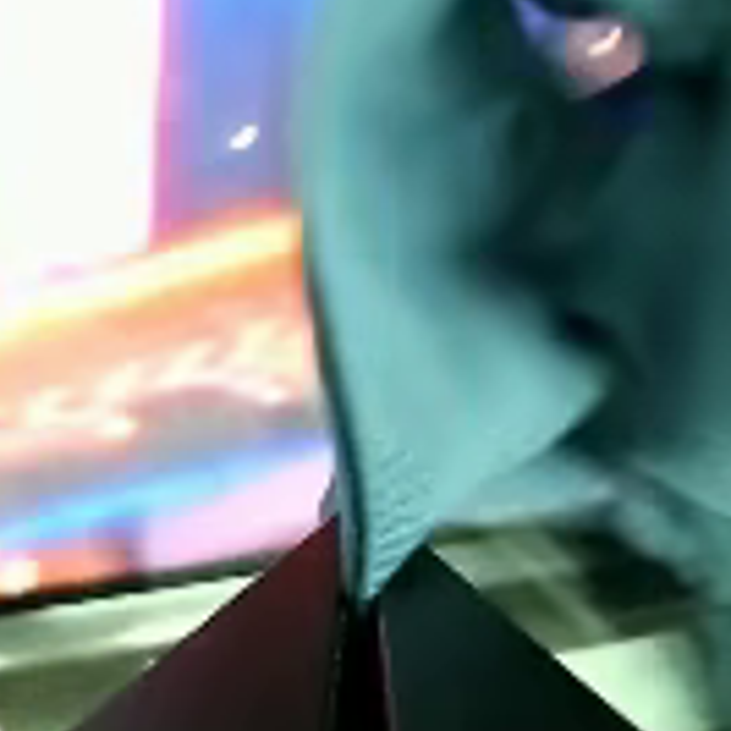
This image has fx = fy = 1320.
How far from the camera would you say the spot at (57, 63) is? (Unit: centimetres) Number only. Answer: 20.4
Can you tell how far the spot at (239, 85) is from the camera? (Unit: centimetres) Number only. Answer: 21.8
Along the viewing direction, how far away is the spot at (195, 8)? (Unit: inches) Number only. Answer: 8.3
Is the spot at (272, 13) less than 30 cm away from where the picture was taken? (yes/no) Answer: Yes.
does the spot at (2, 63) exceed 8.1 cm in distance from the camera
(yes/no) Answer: Yes.
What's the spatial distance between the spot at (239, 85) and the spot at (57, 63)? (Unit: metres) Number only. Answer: 0.030
